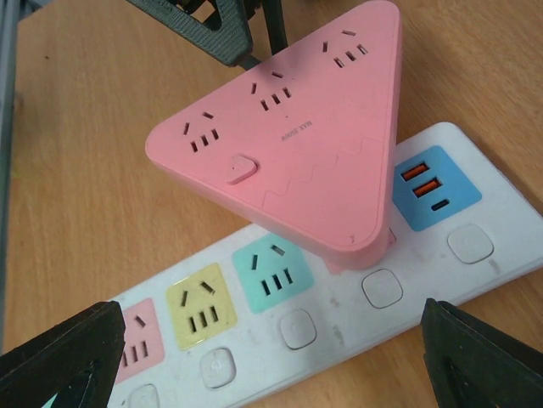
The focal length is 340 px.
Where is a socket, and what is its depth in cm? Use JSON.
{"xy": [202, 312], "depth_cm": 16.8}
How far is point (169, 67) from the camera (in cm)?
29.8
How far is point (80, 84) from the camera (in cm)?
33.4
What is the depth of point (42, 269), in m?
0.254
